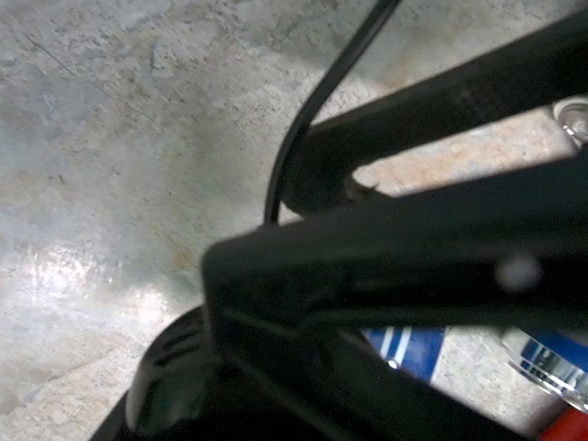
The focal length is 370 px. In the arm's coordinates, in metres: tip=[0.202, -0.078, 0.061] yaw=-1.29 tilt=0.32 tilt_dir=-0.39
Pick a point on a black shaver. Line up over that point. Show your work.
Black shaver: at (174, 385)
Spot straight below the gripper: (233, 297)
Error right in the picture ≈ -0.021 m
Error up in the picture ≈ 0.013 m (measured in the arm's xy plane; from this camera angle, the point appears below the landing spot)
Picture right, in the arm's axes = (cos(yaw), sin(yaw)) = (cos(-1.29), sin(-1.29)) = (0.277, -0.961)
Picture up, in the arm's axes = (-sin(yaw), cos(yaw)) = (0.961, 0.277)
Move = error right · picture right + error up · picture up = -0.021 · (0.277, -0.961) + 0.013 · (0.961, 0.277) = (0.007, 0.024) m
New position = tip + move = (0.202, -0.078) + (0.007, 0.024) = (0.209, -0.054) m
Distance to move = √(0.007² + 0.024²) = 0.025 m
Lined up before moving (within 0.02 m)? 0.025 ≥ 0.02, so no
